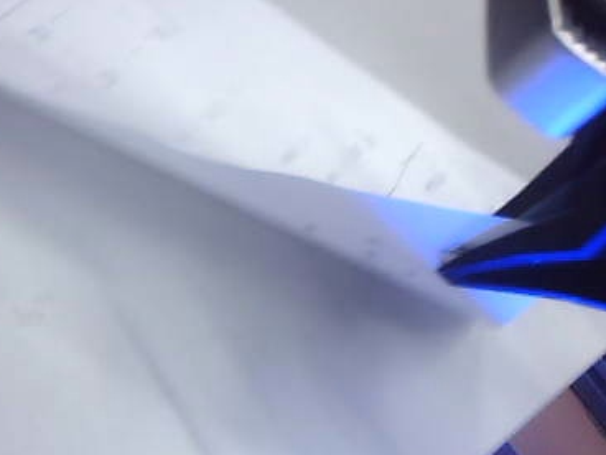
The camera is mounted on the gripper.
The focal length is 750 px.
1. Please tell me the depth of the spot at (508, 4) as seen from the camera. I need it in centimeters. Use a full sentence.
From the lens, the spot at (508, 4) is about 17.4 cm away.
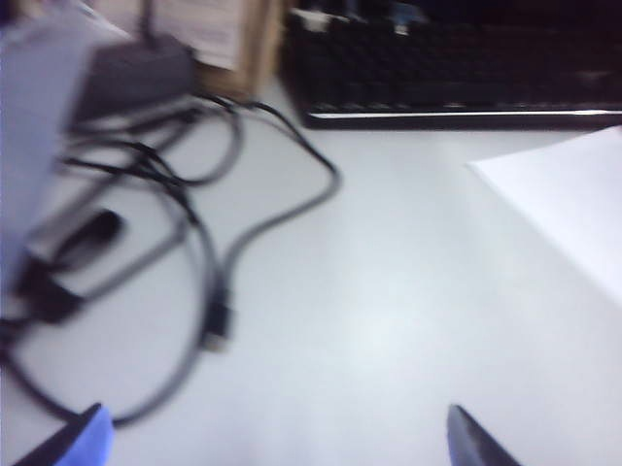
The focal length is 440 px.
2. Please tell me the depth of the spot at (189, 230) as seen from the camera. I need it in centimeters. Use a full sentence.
From the lens, the spot at (189, 230) is about 25.6 cm away.
